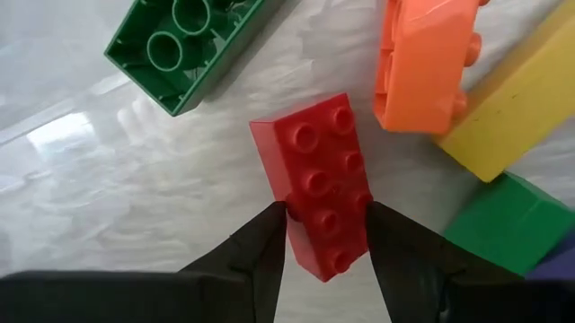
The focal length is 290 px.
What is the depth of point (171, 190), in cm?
14.3
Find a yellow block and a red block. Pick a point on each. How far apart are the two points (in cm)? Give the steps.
Yellow block: at (508, 107), depth ≈ 9.3 cm
Red block: at (320, 183), depth ≈ 9.7 cm
Gap in the image plane ≈ 6.5 cm
Depth gap = 9.7 - 9.3 = 0.4 cm
Straight-line distance = √(gap in the image plane² + depth gap²) = √(6.5² + 0.4²) = 6.5 cm
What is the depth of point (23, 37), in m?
0.124
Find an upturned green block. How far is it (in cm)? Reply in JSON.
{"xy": [184, 45], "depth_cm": 9.6}
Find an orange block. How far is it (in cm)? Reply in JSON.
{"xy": [431, 62], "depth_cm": 8.2}
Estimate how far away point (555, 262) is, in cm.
11.6
